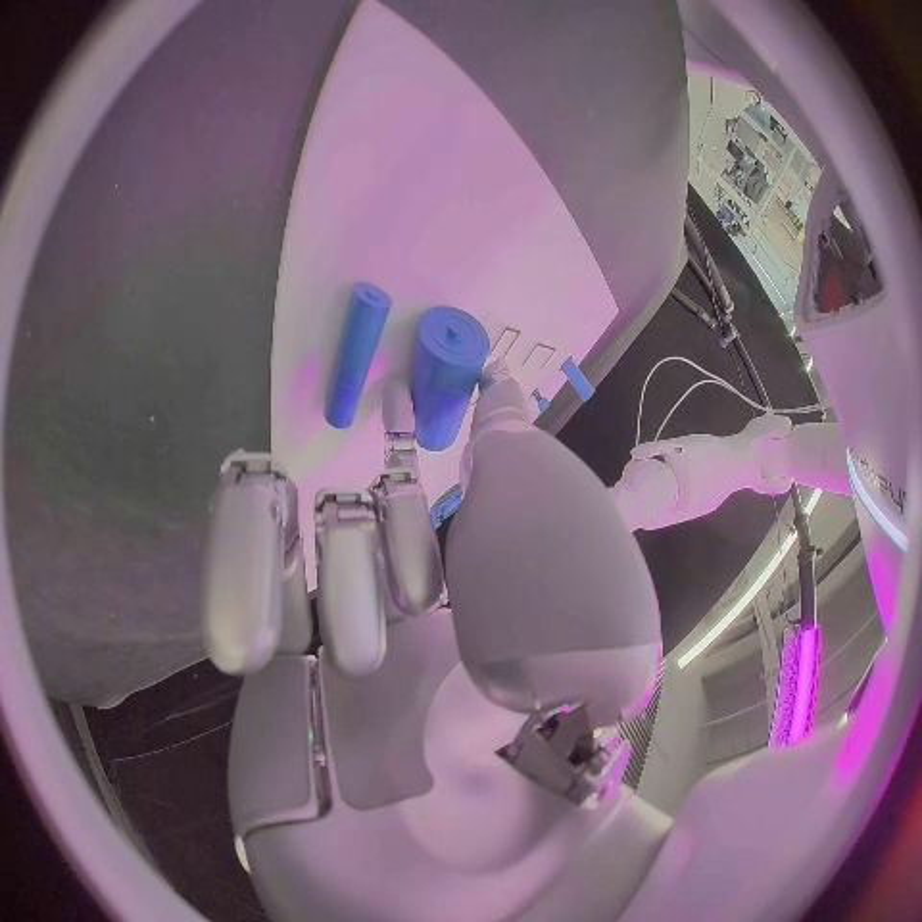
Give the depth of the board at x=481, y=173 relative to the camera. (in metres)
0.07m
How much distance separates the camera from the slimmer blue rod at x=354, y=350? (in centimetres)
8cm
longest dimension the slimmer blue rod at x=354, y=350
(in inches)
2in
